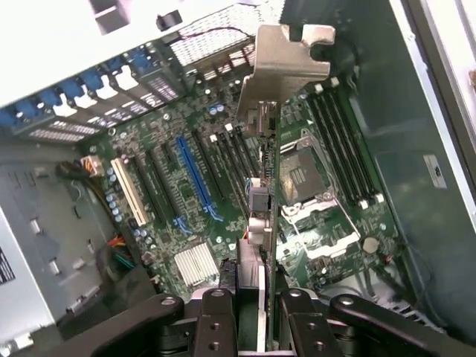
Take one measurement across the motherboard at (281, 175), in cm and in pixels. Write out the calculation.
Physical size ~ 31.0 cm
Endpoints: (129, 229), (365, 146)
Size in pixels = sqrt((365 - 129)**2 + (229 - 146)**2) = 250 px
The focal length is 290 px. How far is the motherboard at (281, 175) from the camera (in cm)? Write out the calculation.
Depth = focal length * physical size / size in pixels = 290 * 31.0 / 250 = 36.0 cm
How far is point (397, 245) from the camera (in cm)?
36.3
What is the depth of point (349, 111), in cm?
35.5
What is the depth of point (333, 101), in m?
0.353
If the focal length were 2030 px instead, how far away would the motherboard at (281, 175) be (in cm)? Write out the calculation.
Depth = focal length * physical size / size in pixels = 2030 * 31.0 / 250 = 251.7 cm
